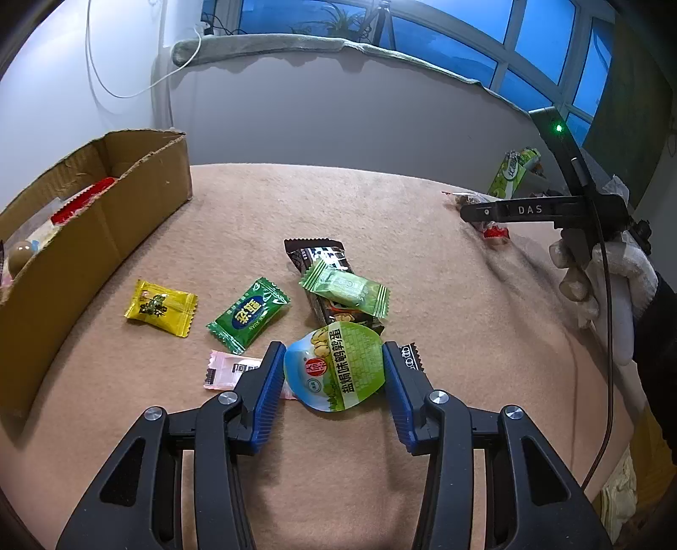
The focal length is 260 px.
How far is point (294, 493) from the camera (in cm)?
8.5
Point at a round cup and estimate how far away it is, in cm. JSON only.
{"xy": [336, 372], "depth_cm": 10.8}
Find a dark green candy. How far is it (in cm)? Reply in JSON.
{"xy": [248, 315], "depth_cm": 13.8}
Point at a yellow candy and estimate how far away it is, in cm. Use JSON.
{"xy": [160, 307], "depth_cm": 12.7}
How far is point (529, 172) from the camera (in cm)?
65.3
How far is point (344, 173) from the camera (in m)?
0.28
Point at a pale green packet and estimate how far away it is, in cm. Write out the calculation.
Location: (345, 291)
Opposite edges: (307, 270), (388, 309)
Span in pixels = sqrt((388 - 307)^2 + (309 - 270)^2) = 90 px
Physical span ≈ 4.9 cm
Distance from the camera = focal length * physical span / span in pixels = 260 * 4.9 / 90 = 14.2 cm
